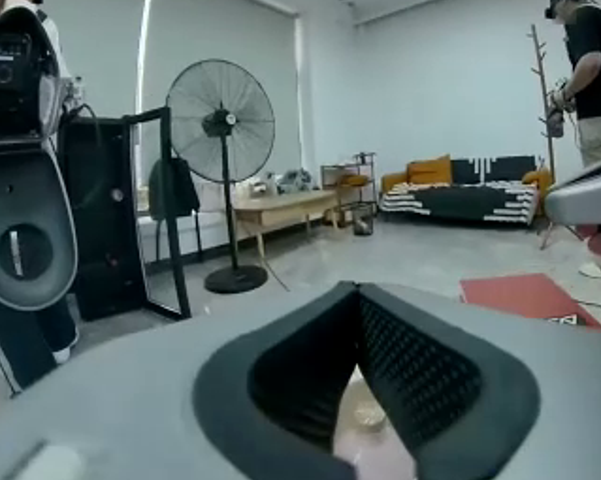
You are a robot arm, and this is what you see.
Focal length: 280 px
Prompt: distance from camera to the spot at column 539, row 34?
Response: About 1.73 meters.

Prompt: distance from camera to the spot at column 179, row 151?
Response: About 1.51 meters.

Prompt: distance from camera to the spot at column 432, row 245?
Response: About 2.26 meters.

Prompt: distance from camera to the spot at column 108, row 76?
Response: About 1.73 meters.

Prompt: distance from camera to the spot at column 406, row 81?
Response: About 2.96 meters.

